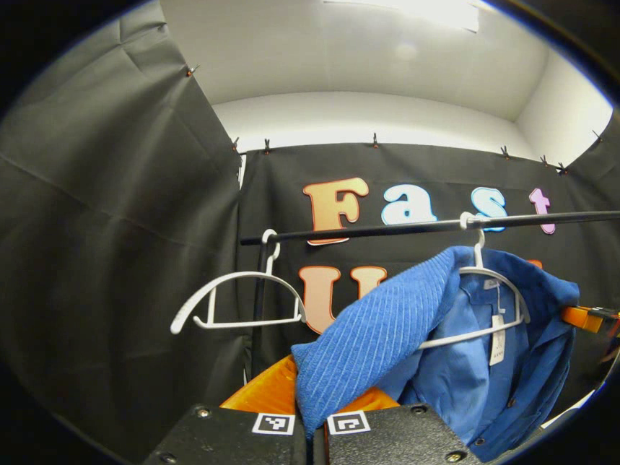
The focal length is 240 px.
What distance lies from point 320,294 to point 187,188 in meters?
0.629

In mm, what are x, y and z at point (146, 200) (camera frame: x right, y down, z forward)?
(-403, -96, 461)

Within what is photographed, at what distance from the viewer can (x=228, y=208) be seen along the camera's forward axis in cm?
92.2

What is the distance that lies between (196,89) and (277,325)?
107.1cm

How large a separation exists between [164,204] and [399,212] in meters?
0.808

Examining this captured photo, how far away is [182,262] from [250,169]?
66.6 cm

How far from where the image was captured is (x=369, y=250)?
2.689 feet

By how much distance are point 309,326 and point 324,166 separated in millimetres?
782

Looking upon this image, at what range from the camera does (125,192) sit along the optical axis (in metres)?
0.380

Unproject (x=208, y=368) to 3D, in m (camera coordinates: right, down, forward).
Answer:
(-0.355, 0.526, 0.608)

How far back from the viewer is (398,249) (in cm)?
79.3

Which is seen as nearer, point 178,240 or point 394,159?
point 178,240

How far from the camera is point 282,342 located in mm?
825

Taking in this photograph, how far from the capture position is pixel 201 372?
1.858ft

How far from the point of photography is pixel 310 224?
0.920 meters

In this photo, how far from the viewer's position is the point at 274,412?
0.219ft

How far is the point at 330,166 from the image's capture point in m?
1.016

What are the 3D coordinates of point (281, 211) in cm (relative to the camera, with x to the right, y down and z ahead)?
(-12.4, -10.4, 97.9)

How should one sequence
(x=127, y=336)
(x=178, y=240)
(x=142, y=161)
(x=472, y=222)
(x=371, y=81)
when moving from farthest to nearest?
1. (x=371, y=81)
2. (x=178, y=240)
3. (x=142, y=161)
4. (x=127, y=336)
5. (x=472, y=222)

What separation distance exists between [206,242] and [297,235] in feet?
1.636

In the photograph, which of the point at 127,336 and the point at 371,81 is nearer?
the point at 127,336

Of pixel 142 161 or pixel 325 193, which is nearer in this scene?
pixel 142 161

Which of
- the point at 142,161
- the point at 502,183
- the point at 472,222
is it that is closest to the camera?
the point at 472,222
